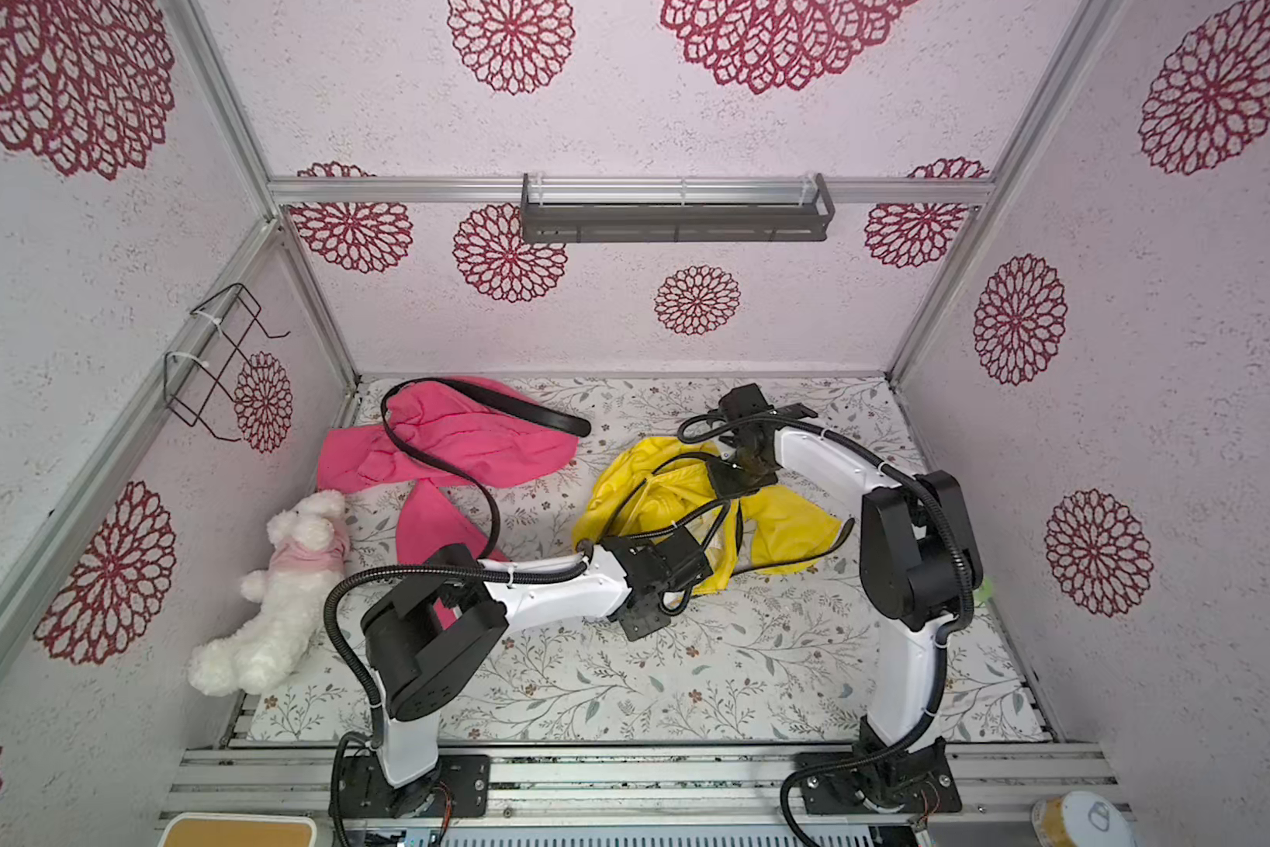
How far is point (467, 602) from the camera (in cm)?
50.8
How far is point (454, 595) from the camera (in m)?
0.523
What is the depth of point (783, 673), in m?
0.852
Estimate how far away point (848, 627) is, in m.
0.892
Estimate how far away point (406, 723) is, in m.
0.482
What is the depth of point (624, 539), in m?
0.665
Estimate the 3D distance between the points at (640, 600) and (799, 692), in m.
0.370
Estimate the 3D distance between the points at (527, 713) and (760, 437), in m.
0.505
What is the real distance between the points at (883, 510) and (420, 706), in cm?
44.4
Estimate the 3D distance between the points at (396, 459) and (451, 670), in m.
0.616
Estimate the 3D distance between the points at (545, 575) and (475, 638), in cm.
10.5
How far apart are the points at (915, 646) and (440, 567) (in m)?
0.467
